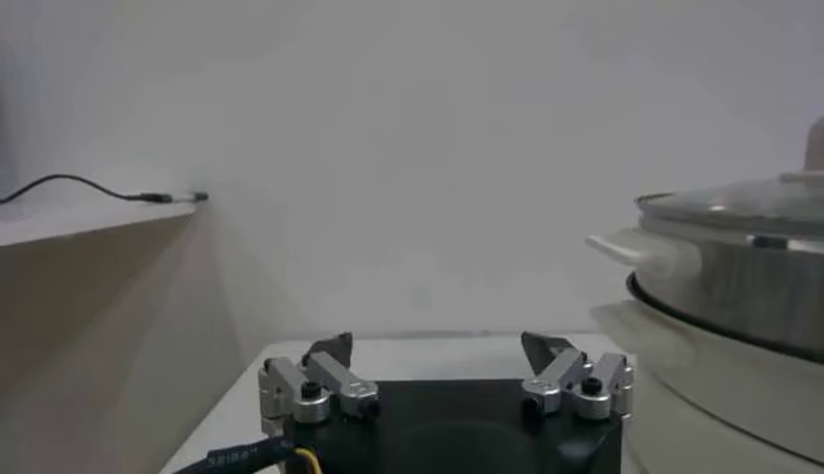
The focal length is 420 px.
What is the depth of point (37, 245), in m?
0.63
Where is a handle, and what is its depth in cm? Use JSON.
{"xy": [664, 256], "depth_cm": 26.7}
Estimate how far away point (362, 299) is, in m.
0.64
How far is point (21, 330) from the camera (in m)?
0.66
